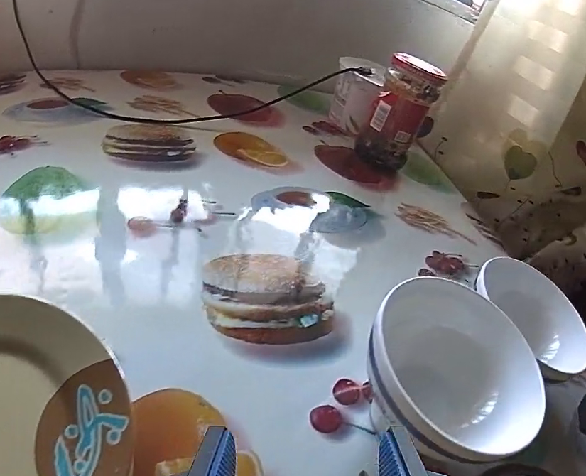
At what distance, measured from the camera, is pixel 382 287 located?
345mm

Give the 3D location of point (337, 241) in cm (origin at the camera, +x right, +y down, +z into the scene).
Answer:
(3.7, 0.3, 37.3)

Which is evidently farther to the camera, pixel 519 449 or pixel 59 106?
pixel 59 106

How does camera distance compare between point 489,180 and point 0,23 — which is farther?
point 489,180

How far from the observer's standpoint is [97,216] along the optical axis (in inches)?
12.35

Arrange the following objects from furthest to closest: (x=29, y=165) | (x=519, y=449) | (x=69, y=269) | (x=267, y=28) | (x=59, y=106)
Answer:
(x=267, y=28), (x=59, y=106), (x=29, y=165), (x=69, y=269), (x=519, y=449)

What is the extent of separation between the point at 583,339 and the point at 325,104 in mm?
482

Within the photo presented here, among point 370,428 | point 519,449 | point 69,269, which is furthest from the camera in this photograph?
point 69,269

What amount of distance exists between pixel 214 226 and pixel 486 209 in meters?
0.469

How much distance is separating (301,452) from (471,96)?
0.575 meters

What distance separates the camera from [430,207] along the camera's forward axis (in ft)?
1.580

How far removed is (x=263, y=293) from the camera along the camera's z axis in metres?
0.302

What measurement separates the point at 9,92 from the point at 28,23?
0.111 metres

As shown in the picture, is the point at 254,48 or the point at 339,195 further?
the point at 254,48

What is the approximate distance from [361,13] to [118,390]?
0.616m

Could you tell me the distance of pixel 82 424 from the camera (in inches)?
6.63

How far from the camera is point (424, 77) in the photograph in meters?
0.436

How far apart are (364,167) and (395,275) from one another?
186 millimetres

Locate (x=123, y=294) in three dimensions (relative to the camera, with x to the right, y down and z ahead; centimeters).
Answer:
(-10.9, 3.3, 26.5)

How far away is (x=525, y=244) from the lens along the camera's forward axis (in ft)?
2.033

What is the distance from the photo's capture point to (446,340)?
24.1 centimetres

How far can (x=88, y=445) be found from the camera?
0.161m

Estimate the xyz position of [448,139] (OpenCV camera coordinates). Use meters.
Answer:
(0.237, -0.160, 0.639)
